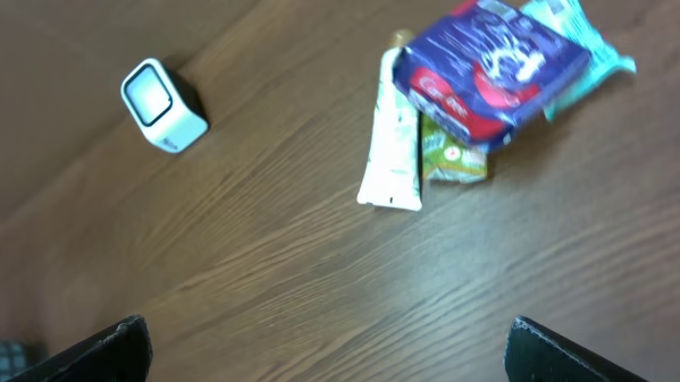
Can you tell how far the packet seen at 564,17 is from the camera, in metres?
0.368m.

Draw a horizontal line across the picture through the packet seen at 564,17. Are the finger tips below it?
Yes.

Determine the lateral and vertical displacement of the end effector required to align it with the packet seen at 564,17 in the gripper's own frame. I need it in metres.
0.239m right, 0.088m up.

